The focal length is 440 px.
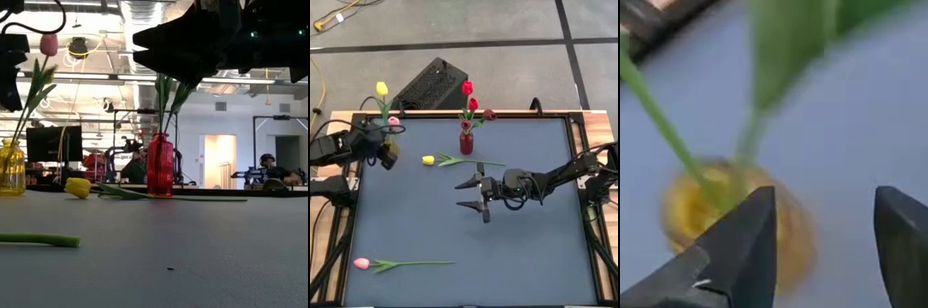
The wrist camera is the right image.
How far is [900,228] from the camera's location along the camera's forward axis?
0.086 meters

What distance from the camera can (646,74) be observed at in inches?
12.80

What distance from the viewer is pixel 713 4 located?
0.327m

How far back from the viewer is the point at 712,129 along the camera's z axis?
0.998ft

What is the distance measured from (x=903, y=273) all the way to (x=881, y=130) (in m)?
0.207

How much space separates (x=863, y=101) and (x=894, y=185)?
60mm

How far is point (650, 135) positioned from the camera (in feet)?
1.015

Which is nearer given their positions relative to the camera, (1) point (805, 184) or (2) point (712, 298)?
(2) point (712, 298)

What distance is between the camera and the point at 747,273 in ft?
0.223

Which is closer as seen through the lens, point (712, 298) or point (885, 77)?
point (712, 298)

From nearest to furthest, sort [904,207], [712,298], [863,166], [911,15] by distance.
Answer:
[712,298] < [904,207] < [863,166] < [911,15]

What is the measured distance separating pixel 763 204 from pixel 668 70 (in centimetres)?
25.4

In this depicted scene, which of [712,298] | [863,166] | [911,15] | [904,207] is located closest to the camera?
[712,298]

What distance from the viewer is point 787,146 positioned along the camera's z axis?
0.291 m

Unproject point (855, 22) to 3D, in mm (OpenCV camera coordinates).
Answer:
(20, -32, 103)

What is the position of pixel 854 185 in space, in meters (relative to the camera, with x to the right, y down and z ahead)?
(0.051, 0.020, 0.276)

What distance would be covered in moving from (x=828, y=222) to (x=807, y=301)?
4.8cm

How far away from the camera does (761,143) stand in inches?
11.61

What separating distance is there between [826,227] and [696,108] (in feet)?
0.405

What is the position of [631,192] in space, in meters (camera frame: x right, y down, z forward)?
(-0.096, 0.026, 0.298)

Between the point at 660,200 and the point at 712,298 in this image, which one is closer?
the point at 712,298

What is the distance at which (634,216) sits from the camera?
11.53 inches
